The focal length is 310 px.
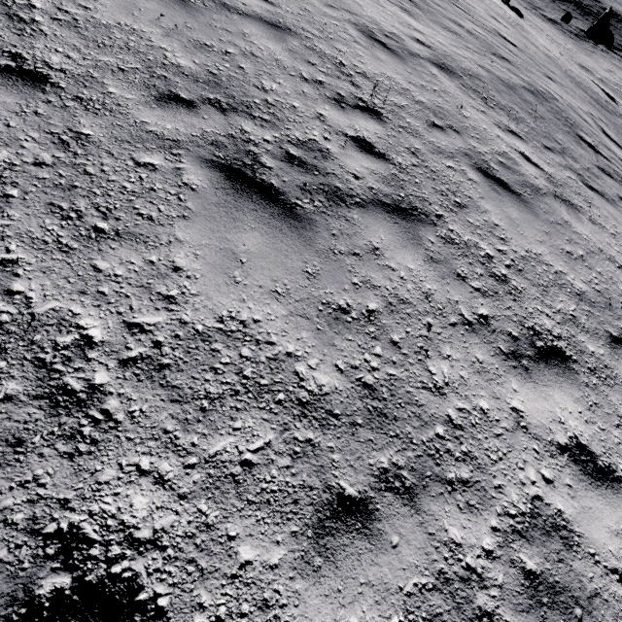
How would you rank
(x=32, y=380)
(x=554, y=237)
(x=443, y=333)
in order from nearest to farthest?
(x=32, y=380) < (x=443, y=333) < (x=554, y=237)

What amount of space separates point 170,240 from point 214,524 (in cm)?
197

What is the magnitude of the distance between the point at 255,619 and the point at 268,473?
63 cm

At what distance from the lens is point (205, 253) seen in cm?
250

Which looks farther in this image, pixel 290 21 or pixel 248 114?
pixel 290 21

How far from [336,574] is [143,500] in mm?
1121

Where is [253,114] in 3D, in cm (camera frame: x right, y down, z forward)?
(-68, -232, 366)

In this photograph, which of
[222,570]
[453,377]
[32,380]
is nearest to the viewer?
[222,570]

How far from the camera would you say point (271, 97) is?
3969mm

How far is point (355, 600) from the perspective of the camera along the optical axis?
1.68m

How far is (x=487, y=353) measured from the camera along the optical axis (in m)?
2.94

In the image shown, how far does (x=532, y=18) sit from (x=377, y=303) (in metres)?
73.6

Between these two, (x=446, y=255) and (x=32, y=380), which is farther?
(x=446, y=255)

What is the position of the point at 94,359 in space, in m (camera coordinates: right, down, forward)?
(-1.31, 0.29, 1.88)

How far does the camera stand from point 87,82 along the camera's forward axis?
305 cm

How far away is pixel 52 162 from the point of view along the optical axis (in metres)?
2.47

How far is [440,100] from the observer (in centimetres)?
592

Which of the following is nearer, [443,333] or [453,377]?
[453,377]

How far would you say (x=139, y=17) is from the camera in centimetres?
392

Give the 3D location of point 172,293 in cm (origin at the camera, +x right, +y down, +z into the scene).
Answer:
(-100, -13, 225)

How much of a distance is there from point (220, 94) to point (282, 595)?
180 inches

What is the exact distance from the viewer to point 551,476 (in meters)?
2.44

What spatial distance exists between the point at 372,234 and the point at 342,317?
1.14 m
